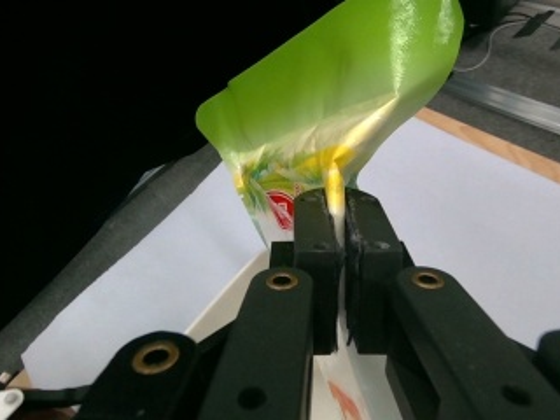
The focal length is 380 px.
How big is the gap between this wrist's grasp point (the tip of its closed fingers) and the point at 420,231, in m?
0.280

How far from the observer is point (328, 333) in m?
0.082

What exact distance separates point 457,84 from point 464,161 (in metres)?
1.166

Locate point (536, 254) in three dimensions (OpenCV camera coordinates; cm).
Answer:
(22.3, 3.9, 31.3)

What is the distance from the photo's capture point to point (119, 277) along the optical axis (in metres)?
0.466

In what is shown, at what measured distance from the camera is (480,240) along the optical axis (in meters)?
0.337

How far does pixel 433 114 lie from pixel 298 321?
1.456ft

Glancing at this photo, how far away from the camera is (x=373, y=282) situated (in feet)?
0.253

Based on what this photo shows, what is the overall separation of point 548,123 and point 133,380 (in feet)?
4.669

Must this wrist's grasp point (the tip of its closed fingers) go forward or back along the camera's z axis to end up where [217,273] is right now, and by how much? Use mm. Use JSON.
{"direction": "forward", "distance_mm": 309}

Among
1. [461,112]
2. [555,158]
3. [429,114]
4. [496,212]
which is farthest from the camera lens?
[461,112]

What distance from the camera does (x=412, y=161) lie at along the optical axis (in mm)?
409

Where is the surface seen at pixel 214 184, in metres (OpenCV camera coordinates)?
(-0.082, -0.032, 0.490)

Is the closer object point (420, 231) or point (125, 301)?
point (420, 231)

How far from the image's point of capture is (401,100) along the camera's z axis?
0.102 meters

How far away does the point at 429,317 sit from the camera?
0.059m

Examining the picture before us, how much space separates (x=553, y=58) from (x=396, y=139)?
127.0cm

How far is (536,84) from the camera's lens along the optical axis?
1238 mm

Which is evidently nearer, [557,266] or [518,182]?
[557,266]

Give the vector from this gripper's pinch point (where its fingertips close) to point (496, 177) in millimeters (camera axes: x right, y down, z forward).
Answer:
(199, -39, 253)

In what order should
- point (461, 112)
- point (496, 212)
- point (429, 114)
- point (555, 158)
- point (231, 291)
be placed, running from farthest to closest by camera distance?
point (461, 112) → point (555, 158) → point (429, 114) → point (496, 212) → point (231, 291)

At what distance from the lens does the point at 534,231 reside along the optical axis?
32.3 centimetres

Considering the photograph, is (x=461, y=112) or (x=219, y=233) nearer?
(x=219, y=233)

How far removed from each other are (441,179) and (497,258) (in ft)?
0.328

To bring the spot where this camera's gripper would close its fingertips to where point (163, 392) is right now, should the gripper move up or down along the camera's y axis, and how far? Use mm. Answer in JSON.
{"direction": "down", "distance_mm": 18}

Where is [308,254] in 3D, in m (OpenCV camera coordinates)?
(0.006, 0.009, 0.078)
